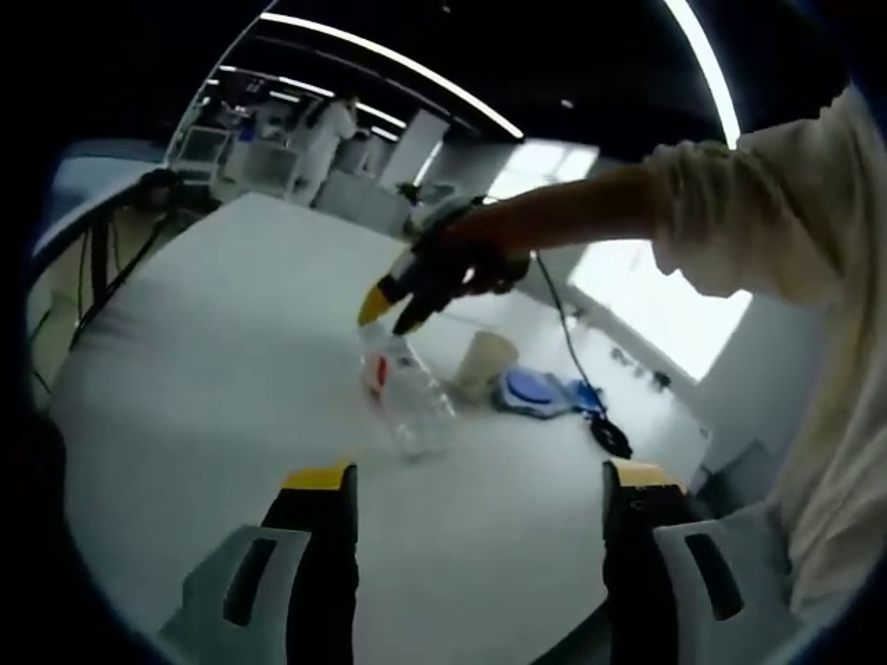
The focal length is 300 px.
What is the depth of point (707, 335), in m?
1.843
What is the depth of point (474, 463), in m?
0.290
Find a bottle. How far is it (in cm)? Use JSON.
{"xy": [417, 408], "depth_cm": 27.3}
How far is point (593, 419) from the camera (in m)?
0.527
